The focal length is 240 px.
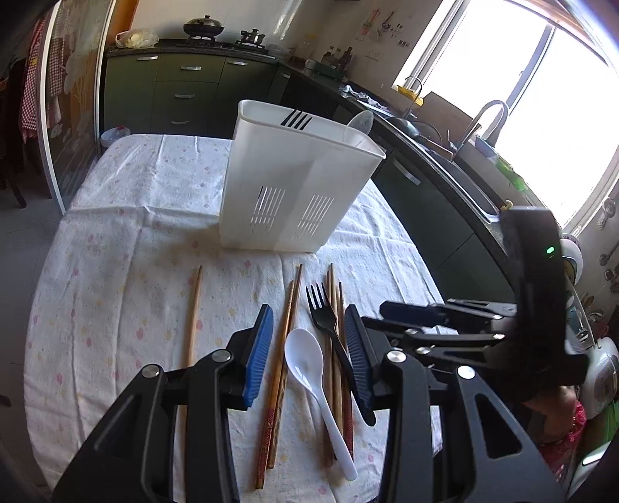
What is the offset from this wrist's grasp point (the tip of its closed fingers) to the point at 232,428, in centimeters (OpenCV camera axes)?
(-6.3, 11.3, 2.3)

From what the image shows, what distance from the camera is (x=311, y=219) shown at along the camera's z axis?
261mm

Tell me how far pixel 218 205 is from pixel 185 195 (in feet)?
0.170

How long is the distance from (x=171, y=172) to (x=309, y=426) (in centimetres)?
38.3

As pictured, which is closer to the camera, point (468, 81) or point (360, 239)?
point (360, 239)

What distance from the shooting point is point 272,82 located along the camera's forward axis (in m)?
1.454

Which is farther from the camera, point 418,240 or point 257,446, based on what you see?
point 418,240

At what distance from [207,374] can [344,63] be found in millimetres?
2068

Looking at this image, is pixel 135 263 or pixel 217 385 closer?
pixel 217 385

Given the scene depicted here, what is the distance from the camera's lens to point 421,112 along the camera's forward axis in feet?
3.520

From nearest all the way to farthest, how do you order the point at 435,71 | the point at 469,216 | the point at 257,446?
the point at 257,446, the point at 469,216, the point at 435,71

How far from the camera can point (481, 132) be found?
92.8cm

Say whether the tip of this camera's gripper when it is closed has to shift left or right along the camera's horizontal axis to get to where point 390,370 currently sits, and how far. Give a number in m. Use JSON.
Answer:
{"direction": "right", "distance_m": 0.028}

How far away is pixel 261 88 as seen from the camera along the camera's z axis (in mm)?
1473

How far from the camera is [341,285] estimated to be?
0.302 meters

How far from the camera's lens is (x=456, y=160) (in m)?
0.999

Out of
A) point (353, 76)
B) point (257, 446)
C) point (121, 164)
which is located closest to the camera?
point (257, 446)

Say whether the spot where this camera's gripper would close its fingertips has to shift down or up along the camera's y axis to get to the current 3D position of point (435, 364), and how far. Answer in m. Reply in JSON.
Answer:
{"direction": "down", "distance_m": 0.022}

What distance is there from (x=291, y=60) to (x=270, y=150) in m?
2.162

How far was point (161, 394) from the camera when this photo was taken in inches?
2.37

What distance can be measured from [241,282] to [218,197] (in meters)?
0.142

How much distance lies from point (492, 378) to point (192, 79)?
6.234 ft

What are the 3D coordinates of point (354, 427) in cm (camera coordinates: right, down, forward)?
(4.7, 17.4, 18.9)

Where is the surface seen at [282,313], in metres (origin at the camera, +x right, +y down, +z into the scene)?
(-0.026, 0.064, 0.246)

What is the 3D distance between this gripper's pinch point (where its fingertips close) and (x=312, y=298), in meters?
0.142

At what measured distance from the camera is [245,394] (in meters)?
0.069

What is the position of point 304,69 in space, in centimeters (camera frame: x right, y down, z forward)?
(-2.2, -134.3, 135.6)
